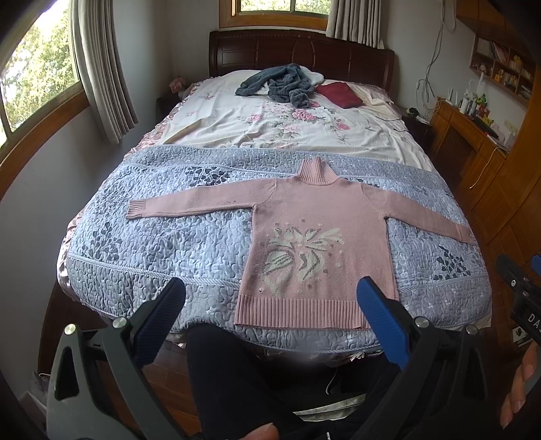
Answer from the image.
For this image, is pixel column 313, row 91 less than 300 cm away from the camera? yes
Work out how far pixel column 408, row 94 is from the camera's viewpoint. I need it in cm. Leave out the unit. 161.2
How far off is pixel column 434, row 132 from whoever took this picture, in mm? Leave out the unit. 1680
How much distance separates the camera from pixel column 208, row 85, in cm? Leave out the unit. 142.4
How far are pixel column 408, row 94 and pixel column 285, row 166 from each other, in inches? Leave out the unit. 80.1
